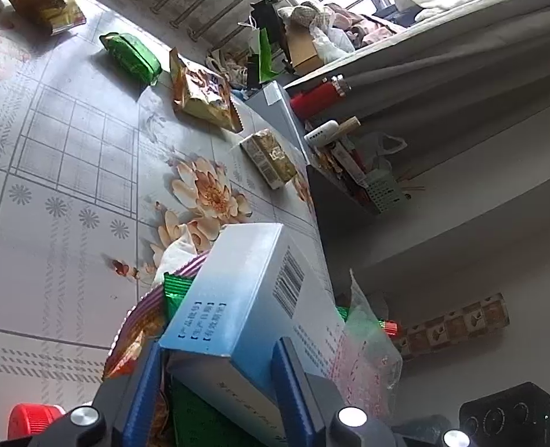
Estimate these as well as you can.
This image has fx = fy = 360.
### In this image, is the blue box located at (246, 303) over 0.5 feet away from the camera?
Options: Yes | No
No

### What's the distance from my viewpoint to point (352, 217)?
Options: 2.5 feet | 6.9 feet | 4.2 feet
4.2 feet

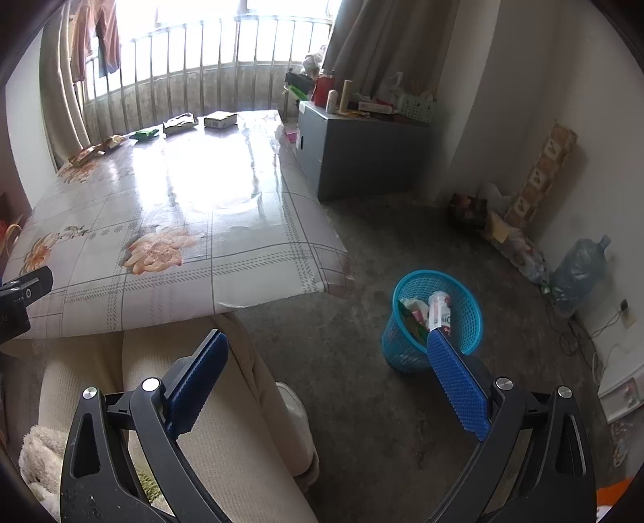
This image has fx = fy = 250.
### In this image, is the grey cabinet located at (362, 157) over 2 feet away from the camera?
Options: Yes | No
Yes

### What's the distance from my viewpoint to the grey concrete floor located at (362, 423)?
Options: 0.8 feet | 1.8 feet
1.8 feet

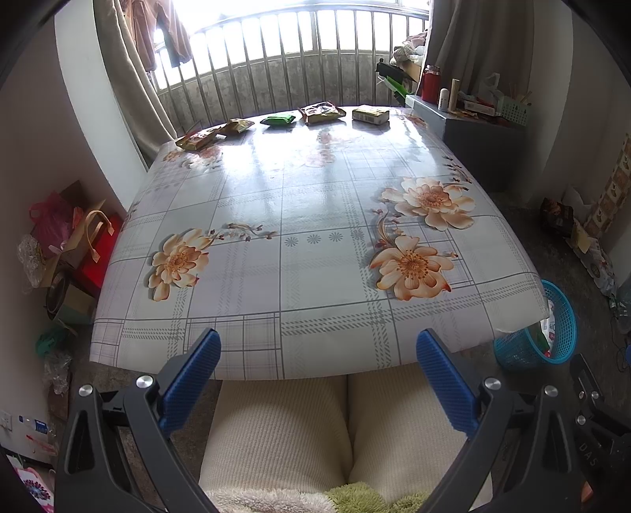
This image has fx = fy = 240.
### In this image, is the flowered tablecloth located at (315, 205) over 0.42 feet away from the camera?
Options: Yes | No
Yes

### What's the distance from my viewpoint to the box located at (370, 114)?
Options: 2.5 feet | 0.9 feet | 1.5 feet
1.5 feet

